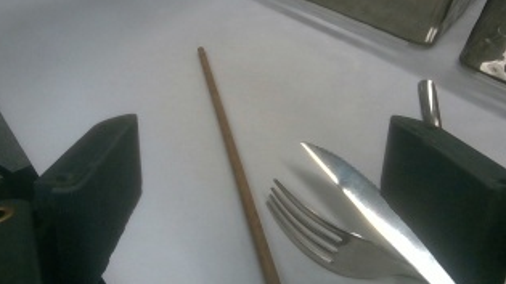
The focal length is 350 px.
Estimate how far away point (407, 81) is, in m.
0.228
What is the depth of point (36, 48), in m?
0.291
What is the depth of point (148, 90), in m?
0.246
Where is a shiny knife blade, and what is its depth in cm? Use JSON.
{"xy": [360, 191], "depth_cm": 17.6}
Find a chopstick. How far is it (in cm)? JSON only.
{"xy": [270, 275], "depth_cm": 15.7}
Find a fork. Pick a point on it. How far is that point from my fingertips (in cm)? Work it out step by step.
Where the fingertips would meet: at (256, 131), depth ≈ 11.2 cm
Fork: at (339, 251), depth ≈ 16.2 cm
Ahead = object depth - fingertip depth = 16.2 - 11.2 = 5.0 cm
Right of the fingertips ≈ 4.3 cm
Down from the fingertips ≈ 5.9 cm
Straight-line distance = sqrt(ahead^2 + right^2 + down^2) = sqrt(5.0^2 + 4.3^2 + 5.9^2) = 8.8 cm
